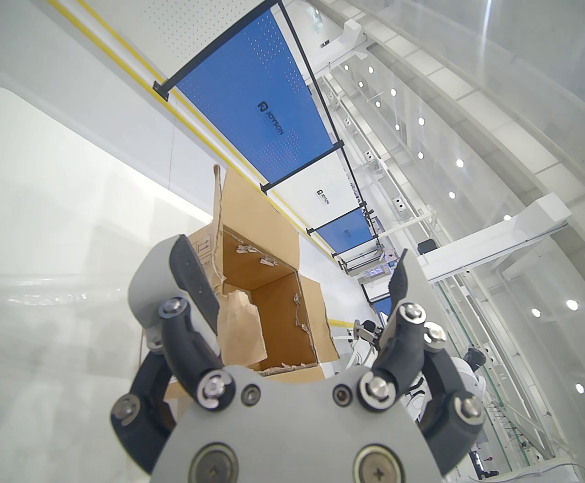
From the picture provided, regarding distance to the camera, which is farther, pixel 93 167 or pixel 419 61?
pixel 419 61

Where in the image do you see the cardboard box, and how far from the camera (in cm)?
(274, 293), 62.2 cm

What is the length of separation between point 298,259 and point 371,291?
23.117 feet

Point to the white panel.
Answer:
(320, 182)

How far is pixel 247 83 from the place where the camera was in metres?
1.841

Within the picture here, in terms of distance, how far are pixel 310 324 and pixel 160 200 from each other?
0.463 m

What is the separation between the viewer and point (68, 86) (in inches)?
39.32

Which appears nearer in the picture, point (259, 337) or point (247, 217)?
point (259, 337)

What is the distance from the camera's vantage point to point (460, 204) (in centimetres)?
756.2

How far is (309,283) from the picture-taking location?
641 millimetres

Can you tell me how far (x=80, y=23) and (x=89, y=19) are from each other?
0.101 metres

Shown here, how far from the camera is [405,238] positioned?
761.6cm

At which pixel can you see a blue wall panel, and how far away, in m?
(255, 90), 1.906 m

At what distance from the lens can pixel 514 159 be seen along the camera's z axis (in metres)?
5.698

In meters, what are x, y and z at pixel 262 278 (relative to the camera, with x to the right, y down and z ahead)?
(-0.096, 0.099, 0.587)

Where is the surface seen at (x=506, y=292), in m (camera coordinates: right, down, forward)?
(7.096, 1.714, 7.027)

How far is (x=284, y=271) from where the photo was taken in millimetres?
581

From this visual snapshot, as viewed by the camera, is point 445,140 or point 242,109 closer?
point 242,109

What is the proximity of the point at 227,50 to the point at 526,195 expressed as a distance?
28.400 ft

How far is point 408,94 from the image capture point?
796.4 cm
